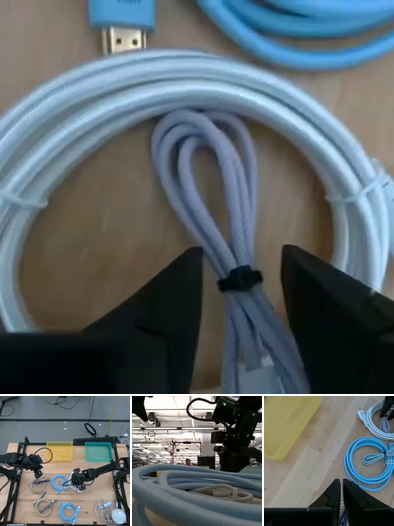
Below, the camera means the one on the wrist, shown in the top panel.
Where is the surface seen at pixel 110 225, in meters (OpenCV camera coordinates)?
(-0.029, 0.009, 0.119)

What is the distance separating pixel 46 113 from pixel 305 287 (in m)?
0.08

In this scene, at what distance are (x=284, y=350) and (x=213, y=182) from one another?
2.32 inches

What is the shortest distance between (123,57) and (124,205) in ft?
0.15

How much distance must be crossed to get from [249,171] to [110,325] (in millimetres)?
75

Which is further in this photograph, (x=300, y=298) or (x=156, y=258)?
(x=156, y=258)

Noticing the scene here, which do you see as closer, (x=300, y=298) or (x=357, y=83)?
(x=300, y=298)

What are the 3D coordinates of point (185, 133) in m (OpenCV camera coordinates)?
(-0.004, -0.020, 0.113)

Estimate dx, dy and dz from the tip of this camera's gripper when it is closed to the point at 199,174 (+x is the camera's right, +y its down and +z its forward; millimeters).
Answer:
(-12, -27, 14)

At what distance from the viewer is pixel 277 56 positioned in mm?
123

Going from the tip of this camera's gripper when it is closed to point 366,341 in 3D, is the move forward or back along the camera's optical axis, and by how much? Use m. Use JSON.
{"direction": "back", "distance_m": 0.050}

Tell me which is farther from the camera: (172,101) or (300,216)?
(300,216)

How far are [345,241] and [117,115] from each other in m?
0.09

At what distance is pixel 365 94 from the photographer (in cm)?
13.8

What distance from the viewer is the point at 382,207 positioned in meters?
0.12

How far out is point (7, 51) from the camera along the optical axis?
0.366ft

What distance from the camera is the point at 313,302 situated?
0.08 metres

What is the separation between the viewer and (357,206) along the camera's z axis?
122 mm

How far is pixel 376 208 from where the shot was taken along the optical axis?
120 mm

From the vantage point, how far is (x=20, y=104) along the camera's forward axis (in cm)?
9.8

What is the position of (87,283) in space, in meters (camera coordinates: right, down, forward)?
(-0.037, 0.029, 0.118)

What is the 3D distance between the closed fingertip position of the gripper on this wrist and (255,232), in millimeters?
24

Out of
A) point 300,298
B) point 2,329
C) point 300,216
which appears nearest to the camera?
point 300,298

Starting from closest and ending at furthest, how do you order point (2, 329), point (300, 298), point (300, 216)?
point (300, 298) → point (2, 329) → point (300, 216)

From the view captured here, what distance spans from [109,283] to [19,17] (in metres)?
0.09

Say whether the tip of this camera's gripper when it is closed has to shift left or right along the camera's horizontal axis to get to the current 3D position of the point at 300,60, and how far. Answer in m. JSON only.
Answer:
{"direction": "right", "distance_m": 0.023}

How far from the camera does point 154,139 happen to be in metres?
0.12
